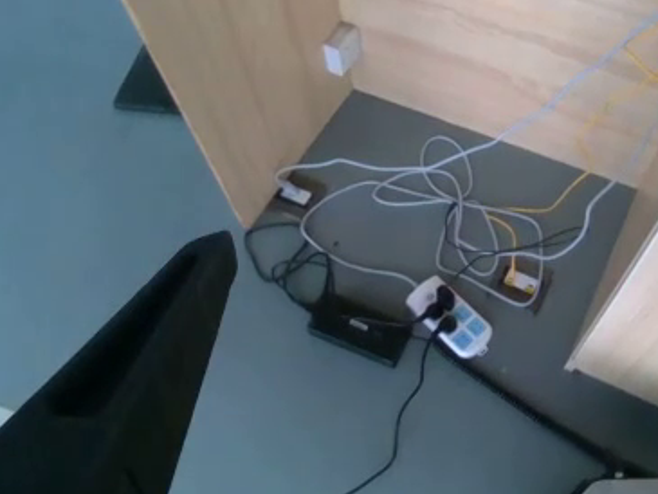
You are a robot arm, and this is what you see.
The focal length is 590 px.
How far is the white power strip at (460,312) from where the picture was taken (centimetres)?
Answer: 109.4 centimetres.
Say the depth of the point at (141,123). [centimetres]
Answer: 144.7 centimetres.
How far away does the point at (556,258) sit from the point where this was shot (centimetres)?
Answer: 112.5 centimetres.
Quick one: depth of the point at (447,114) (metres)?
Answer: 1.294 metres.
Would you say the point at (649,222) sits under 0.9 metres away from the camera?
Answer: Yep.
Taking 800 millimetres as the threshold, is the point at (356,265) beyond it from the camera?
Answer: Yep.
